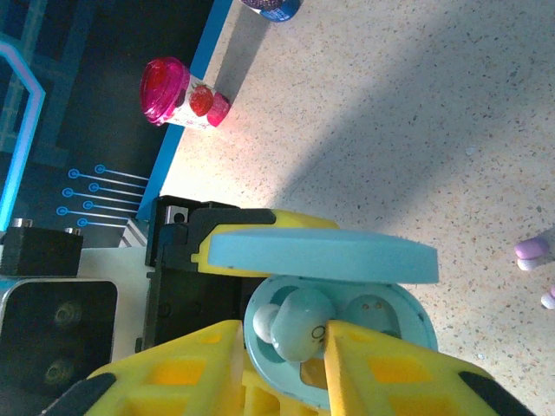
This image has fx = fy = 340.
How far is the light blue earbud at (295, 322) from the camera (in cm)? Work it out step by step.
Actual size ≈ 2.0 cm
Edges: (274, 346), (322, 292)
Apparent size = sqrt((322 - 274)^2 + (346 - 292)^2) = 72 px
Distance from the camera = focal length * actual size / apparent size = 340 * 2.0 / 72 = 9.4 cm
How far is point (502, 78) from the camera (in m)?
0.292
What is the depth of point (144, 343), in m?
0.152
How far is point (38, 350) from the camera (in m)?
0.115
